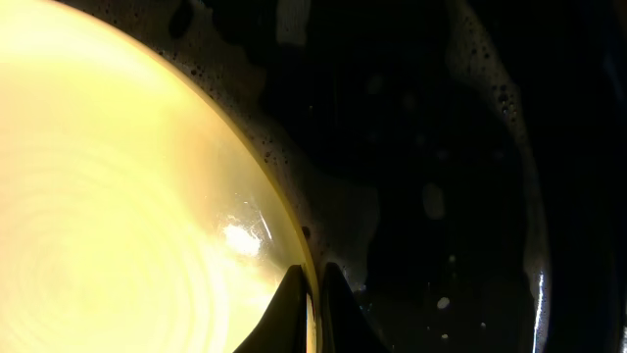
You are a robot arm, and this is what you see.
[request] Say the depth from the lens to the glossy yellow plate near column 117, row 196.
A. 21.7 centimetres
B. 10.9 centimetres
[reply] B
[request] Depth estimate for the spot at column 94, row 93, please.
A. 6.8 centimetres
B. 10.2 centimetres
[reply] B
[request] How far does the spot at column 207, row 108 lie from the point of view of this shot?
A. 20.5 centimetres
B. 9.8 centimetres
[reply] B
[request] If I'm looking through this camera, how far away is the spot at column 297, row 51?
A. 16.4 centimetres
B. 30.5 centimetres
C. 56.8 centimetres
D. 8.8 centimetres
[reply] D
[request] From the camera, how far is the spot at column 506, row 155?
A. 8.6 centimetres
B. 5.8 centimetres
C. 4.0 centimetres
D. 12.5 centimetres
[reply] A
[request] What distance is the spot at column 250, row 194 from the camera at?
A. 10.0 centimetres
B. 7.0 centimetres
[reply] A
